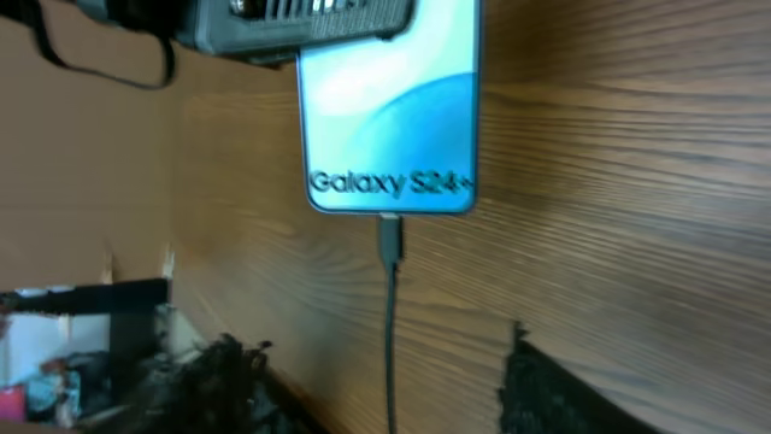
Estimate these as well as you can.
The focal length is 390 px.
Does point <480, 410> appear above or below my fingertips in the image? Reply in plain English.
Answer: Point <480, 410> appears below the fingertips in the image.
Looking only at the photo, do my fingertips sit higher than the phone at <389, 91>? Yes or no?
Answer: No.
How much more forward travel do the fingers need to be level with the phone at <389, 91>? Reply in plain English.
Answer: Looking down the gripper's axis, the fingertips are behind the phone at <389, 91> by 9.3 centimeters.
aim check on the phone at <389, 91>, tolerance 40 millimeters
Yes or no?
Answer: No.
